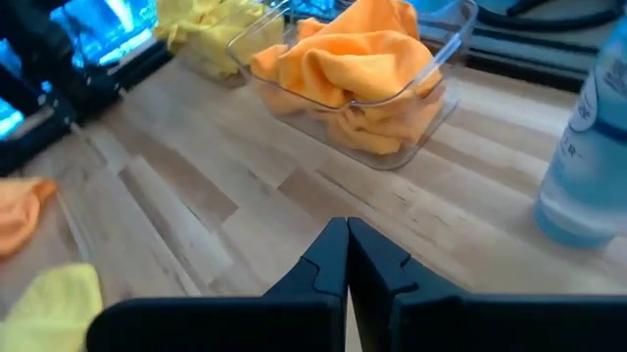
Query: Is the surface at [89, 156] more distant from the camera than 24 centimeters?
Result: Yes.
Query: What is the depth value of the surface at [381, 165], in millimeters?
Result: 352 millimeters.
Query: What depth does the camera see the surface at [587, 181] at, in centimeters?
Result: 19 centimeters.
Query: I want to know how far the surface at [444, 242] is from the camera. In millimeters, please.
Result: 284 millimeters.
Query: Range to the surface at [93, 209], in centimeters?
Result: 45 centimeters.
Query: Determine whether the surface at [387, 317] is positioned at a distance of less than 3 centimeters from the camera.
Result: No.
